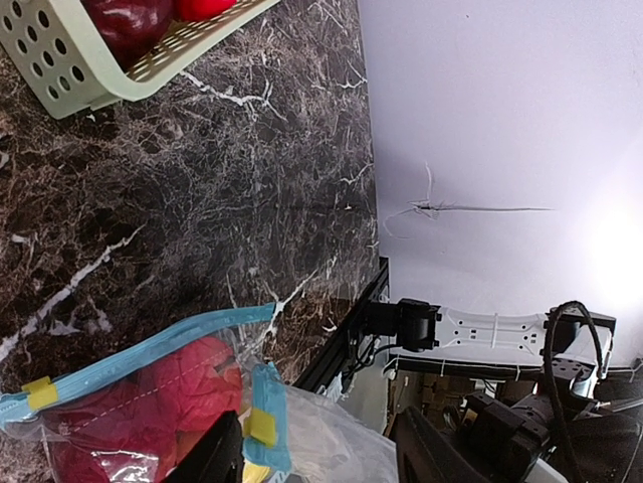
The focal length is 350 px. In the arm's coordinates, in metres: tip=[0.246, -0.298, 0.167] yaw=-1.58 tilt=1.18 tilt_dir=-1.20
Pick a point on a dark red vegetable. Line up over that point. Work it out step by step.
Dark red vegetable: pixel (133, 25)
Spot straight below the gripper: (69, 335)
Gap right in the picture ≈ -0.002 m
Gap up in the picture ≈ 0.148 m
Picture right, in the arm's axes = (cos(yaw), sin(yaw)) = (cos(-1.58), sin(-1.58)) = (-0.009, -1.000)
Picture up, in the arm's axes = (-sin(yaw), cos(yaw)) = (1.000, -0.009)
Move = gap right · picture right + gap up · picture up = -0.002 · (-0.009, -1.000) + 0.148 · (1.000, -0.009) = (0.148, 0.001) m
New position = tip + move = (0.246, -0.298) + (0.148, 0.001) = (0.394, -0.297) m
Distance to move = √(0.148² + 0.001²) = 0.148 m
Lined up already (within 0.02 m)? 0.148 ≥ 0.02, so no
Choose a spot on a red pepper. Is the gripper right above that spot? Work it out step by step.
Red pepper: pixel (193, 12)
Spot straight below the gripper: (69, 335)
Gap right in the picture ≈ 0.037 m
Gap up in the picture ≈ 0.175 m
Picture right, in the arm's axes = (cos(yaw), sin(yaw)) = (cos(-1.58), sin(-1.58)) = (-0.009, -1.000)
Picture up, in the arm's axes = (-sin(yaw), cos(yaw)) = (1.000, -0.009)
Move = gap right · picture right + gap up · picture up = 0.037 · (-0.009, -1.000) + 0.175 · (1.000, -0.009) = (0.175, -0.039) m
New position = tip + move = (0.246, -0.298) + (0.175, -0.039) = (0.421, -0.337) m
Distance to move = √(0.175² + (-0.039)²) = 0.179 m
Lined up (within 0.02 m)? 0.179 ≥ 0.02, so no
